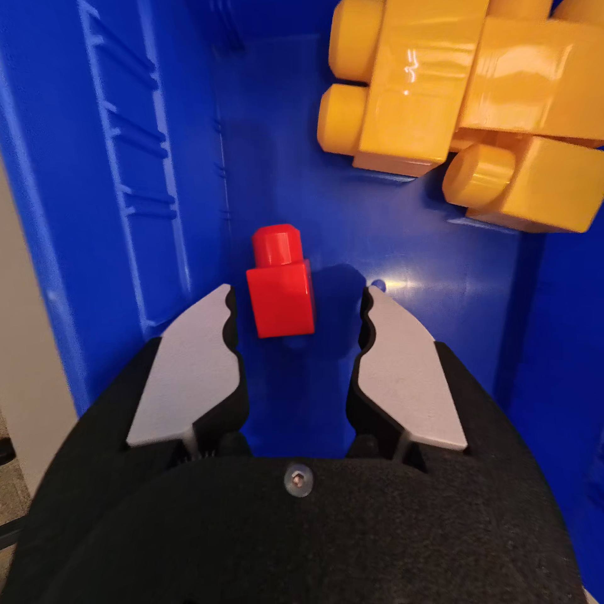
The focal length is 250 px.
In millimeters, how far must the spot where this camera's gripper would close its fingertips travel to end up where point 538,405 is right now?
157

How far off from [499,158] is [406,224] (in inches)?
1.92

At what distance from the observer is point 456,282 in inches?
6.09

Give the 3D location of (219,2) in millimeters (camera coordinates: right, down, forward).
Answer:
(-36, -131, 111)

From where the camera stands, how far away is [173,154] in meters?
0.105

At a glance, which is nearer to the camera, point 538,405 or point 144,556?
point 144,556

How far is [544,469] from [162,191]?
9.76 inches

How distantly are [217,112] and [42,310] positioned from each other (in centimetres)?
18.6

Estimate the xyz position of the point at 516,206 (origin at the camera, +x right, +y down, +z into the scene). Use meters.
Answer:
(0.095, -0.042, 0.113)

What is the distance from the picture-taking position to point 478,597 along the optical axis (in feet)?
0.122

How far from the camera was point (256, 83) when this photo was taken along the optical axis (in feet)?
0.448

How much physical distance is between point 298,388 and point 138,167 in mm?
154

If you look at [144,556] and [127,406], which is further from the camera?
[127,406]

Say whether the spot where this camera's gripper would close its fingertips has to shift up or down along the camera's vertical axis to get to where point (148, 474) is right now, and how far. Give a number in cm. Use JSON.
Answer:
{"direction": "down", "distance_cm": 4.4}

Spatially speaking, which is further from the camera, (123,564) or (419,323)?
(419,323)

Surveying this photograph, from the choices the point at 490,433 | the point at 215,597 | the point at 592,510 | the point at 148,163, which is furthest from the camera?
the point at 592,510

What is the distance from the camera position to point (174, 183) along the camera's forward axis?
10.6 cm

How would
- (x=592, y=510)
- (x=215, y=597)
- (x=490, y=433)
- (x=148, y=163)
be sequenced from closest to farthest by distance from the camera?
(x=215, y=597) < (x=490, y=433) < (x=148, y=163) < (x=592, y=510)

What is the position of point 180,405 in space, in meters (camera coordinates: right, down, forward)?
(-0.032, 0.027, 0.067)

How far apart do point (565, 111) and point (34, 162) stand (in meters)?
0.180

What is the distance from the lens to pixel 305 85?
13.5 cm

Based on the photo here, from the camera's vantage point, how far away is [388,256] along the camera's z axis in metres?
0.154

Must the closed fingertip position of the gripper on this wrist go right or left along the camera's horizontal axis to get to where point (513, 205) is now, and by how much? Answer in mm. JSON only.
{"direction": "right", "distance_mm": 95}

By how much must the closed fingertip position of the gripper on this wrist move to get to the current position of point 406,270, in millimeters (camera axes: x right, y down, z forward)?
(65, -11, 11)

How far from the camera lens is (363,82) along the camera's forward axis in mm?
132

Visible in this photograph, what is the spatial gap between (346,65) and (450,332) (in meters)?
0.154

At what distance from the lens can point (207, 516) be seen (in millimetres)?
44
